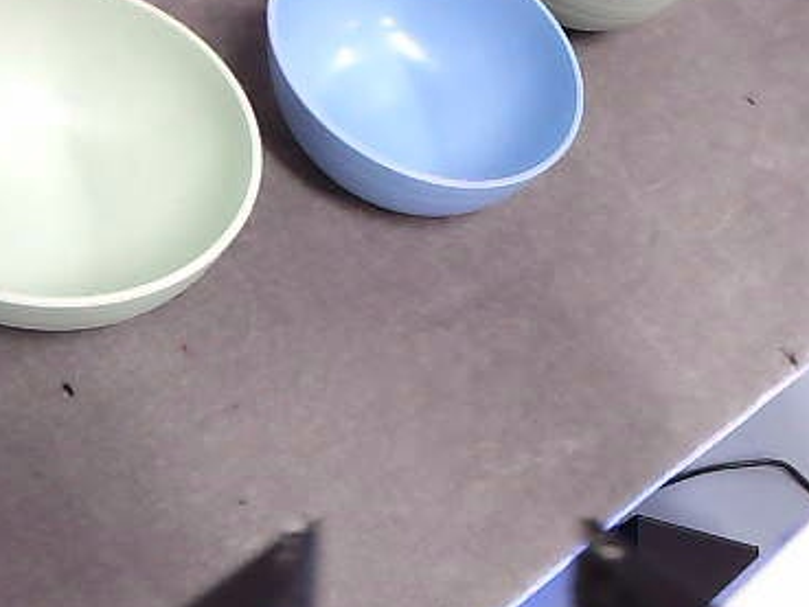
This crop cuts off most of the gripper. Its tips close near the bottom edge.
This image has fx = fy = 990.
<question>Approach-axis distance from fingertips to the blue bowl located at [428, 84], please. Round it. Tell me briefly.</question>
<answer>15 in in the pointing direction.</answer>
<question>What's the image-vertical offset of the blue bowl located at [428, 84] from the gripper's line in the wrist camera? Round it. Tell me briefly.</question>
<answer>A correction of 1 in up.</answer>
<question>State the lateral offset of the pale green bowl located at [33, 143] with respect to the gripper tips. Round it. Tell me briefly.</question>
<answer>6 in to the left, more or less.</answer>
